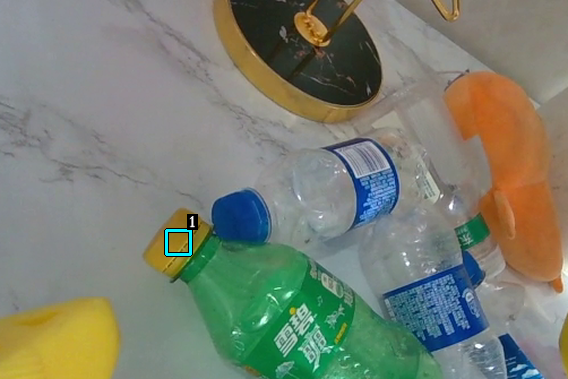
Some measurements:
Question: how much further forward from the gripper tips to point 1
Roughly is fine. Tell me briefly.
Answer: Roughly 84 mm.

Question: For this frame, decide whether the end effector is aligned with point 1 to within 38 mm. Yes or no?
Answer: no

